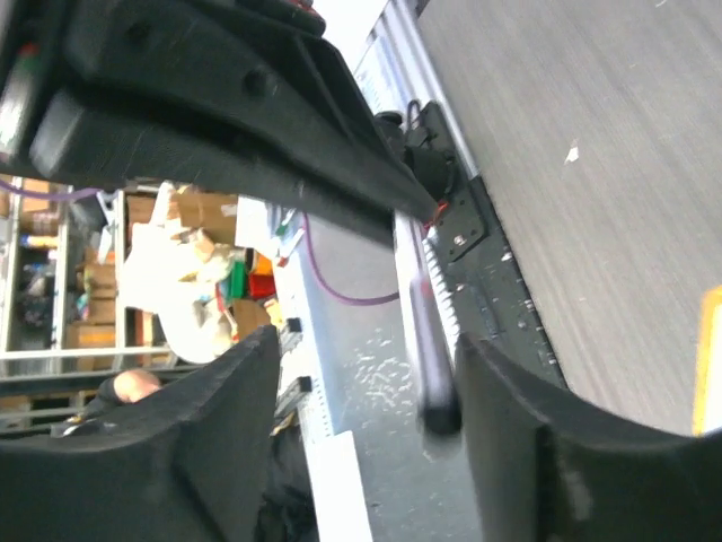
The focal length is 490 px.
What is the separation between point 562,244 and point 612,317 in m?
0.080

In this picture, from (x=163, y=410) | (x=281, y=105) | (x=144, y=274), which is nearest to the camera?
(x=163, y=410)

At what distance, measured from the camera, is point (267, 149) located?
156mm

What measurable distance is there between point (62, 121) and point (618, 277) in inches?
15.44

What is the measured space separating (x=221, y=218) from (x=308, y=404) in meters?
2.364

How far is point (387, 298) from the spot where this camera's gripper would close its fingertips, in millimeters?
530

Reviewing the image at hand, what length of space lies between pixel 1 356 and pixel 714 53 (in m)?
3.837

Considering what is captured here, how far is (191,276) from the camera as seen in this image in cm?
317.8

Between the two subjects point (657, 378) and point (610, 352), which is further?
point (610, 352)

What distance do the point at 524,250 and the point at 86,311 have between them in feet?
11.790

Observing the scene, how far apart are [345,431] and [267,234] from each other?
1.507ft

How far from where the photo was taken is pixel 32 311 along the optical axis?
11.003 feet

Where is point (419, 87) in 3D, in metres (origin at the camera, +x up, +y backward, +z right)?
(0.238, -0.634, 0.076)

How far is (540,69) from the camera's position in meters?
0.465

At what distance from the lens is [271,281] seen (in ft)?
10.081

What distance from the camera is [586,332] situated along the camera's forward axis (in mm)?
413

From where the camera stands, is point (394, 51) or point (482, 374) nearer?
point (482, 374)

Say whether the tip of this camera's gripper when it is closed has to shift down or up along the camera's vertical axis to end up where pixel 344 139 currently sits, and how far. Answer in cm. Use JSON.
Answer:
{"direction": "up", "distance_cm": 6.3}

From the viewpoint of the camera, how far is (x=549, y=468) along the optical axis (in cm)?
6.8

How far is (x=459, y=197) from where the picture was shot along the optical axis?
0.550m

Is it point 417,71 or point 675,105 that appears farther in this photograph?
point 417,71

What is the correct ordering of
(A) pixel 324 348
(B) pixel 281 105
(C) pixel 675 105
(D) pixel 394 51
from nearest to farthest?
(B) pixel 281 105 < (C) pixel 675 105 < (D) pixel 394 51 < (A) pixel 324 348

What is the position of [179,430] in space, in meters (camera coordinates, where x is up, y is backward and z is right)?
(-0.024, -0.074, -0.027)

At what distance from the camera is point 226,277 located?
3126 millimetres

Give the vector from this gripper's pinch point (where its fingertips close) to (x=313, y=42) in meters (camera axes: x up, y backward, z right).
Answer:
(0.102, -0.028, -0.019)

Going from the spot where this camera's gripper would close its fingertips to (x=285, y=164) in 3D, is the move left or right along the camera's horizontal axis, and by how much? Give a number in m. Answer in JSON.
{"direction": "left", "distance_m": 0.026}

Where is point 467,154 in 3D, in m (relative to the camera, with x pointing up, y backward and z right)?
(0.133, -0.554, 0.122)
